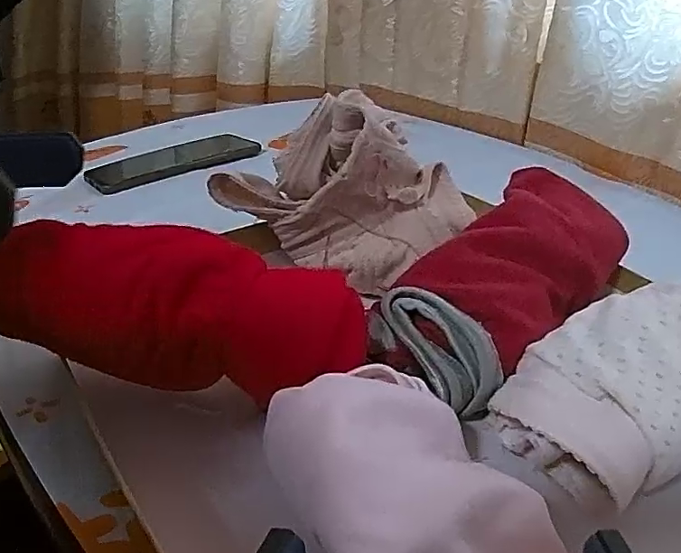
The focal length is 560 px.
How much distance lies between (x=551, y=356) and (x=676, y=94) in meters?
0.43

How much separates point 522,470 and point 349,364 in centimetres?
6.7

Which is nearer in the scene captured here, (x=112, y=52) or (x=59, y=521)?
(x=59, y=521)

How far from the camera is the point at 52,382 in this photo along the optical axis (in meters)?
0.20

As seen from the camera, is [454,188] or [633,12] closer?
[454,188]

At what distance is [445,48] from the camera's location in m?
0.61

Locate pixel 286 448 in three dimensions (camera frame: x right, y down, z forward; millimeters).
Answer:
(-14, 42, 133)

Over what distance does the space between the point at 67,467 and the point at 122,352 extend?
4.5 cm

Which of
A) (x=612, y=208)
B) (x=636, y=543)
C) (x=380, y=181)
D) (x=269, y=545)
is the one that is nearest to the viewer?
(x=269, y=545)

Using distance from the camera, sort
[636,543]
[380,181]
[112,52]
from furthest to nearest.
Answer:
[112,52] → [380,181] → [636,543]

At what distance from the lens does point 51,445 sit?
169 millimetres

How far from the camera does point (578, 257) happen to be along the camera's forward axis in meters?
0.21

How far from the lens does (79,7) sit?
117.1 centimetres

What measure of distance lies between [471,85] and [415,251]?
0.43 m

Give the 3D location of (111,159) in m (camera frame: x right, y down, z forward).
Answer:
(-0.219, -0.119, 0.493)

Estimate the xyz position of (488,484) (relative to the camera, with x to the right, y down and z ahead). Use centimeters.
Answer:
(3.6, 5.2, 12.8)

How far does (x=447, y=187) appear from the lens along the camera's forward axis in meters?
0.25

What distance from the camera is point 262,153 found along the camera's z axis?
490mm

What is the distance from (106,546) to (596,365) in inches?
6.06

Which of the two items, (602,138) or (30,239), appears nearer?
(30,239)

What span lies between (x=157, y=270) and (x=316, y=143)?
10.5 cm

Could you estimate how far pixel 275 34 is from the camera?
0.77 m

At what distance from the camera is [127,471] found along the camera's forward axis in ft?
0.52
